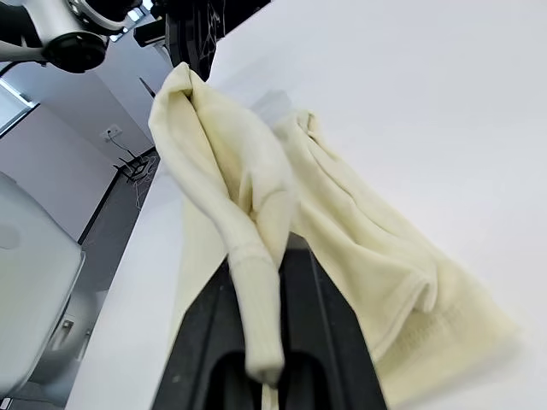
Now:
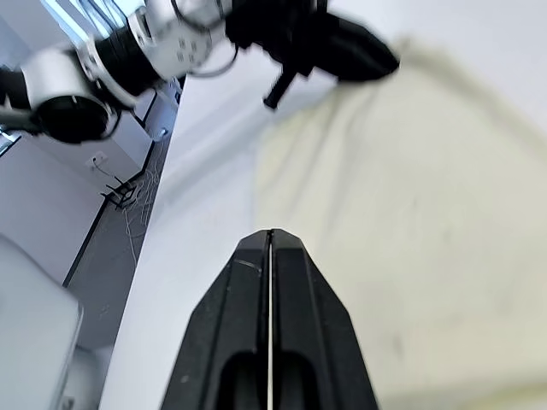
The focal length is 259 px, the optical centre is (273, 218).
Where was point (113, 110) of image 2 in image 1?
moved
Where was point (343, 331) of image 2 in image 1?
on the gripper
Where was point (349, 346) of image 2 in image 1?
on the gripper
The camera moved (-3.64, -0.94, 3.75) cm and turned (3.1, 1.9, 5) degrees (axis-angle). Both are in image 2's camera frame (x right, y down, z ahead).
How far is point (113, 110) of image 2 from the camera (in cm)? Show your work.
Same point in image 1: it moved, so can't triangulate
Estimated depth ~ 29.3 cm
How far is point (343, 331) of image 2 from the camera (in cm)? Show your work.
Same point in image 1: it moves with the camera, so can't triangulate
Estimated depth ~ 5.8 cm
